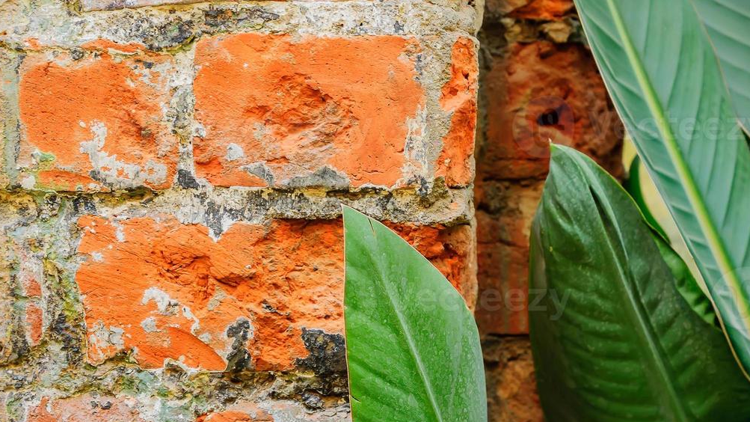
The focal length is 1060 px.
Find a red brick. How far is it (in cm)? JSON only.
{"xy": [228, 286], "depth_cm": 60.3}
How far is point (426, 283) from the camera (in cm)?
49.2
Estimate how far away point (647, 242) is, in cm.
62.5
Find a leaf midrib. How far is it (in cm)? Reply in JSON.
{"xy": [676, 156], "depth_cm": 63.2}
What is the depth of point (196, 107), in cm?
60.4
